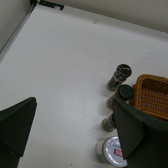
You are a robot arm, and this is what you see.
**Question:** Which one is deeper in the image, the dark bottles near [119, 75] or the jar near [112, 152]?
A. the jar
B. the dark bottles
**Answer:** B.

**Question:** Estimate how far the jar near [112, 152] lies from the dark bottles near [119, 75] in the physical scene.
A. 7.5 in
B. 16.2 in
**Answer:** A.

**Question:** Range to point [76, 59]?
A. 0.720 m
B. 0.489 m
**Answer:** B.

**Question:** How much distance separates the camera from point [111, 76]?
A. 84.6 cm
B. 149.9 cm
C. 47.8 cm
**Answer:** C.

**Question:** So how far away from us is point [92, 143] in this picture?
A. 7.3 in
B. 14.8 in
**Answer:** B.

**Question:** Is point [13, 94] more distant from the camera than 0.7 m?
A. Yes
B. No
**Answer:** B.

